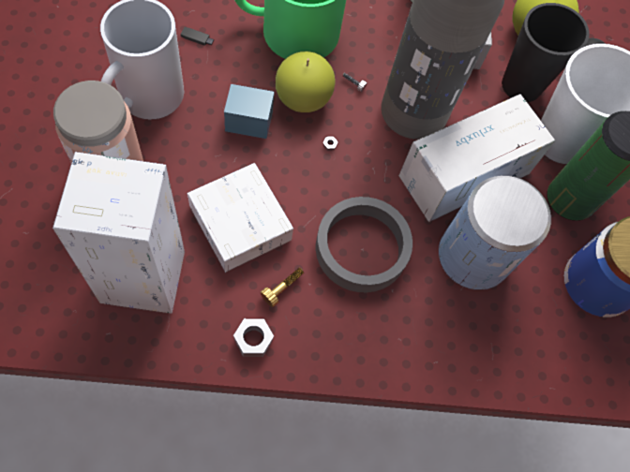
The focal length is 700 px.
Query: Find the depth of the spot at (138, 287). Use millimetres. Just the number.
Result: 611
Query: Judge whether the nut at (252, 326) lies more than 1100 millimetres away from the camera.
Result: no
Query: Tell me whether the spot at (521, 12) is closer to the camera than the jar at (96, 122).
Result: no
Query: Give me the depth of the box at (240, 216). Use millimetres. Just the number.
Result: 686
Query: Work out which of the spot at (222, 402) and the spot at (576, 23) is closer to the camera.
Result: spot at (576, 23)
